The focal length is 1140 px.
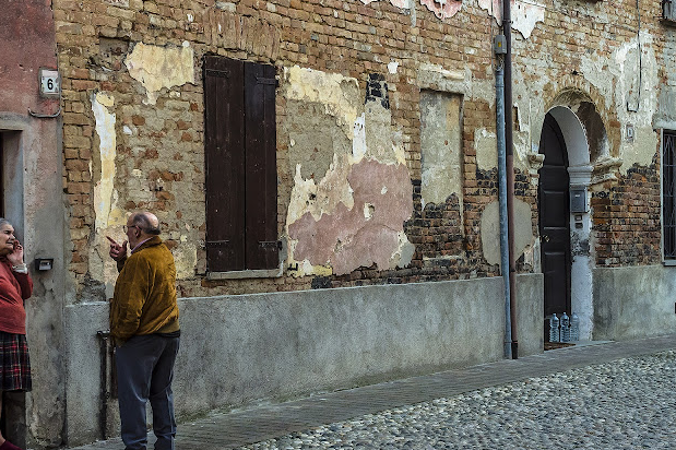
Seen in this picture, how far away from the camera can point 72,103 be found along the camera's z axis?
7985 mm

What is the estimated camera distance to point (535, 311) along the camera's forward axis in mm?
13258

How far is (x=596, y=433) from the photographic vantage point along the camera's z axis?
8228mm

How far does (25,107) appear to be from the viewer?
25.0 ft

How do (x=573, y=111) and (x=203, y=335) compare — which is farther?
(x=573, y=111)

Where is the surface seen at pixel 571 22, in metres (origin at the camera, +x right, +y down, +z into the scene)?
(2.89, -2.51, 14.20)

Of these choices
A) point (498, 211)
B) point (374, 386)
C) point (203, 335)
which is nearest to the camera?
point (203, 335)

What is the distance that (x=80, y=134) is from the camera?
26.4 ft

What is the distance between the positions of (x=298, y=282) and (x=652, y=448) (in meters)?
3.61

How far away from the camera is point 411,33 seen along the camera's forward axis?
11.7 meters

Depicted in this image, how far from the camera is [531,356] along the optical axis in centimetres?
1308

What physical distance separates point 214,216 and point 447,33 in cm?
415

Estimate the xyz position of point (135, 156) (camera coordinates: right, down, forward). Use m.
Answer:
(-1.52, -0.51, 8.52)

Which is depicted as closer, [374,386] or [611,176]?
[374,386]

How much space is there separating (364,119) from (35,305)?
171 inches

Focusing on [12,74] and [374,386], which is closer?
[12,74]

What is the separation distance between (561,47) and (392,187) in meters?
3.83

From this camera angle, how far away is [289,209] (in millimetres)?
10087

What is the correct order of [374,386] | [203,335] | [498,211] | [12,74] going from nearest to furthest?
[12,74]
[203,335]
[374,386]
[498,211]

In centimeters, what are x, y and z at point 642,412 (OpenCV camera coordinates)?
(243, 150, 915)

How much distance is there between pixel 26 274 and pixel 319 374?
345cm

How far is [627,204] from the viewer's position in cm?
1524

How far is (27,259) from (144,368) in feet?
4.19
